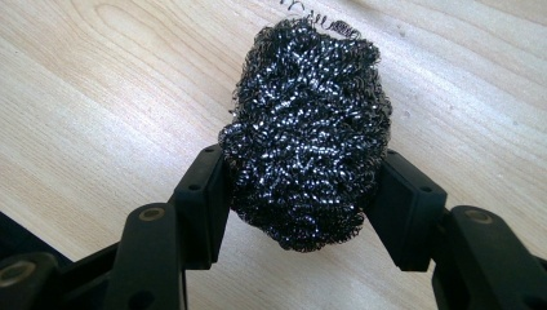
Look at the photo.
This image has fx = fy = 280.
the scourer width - 4.6 centimeters.
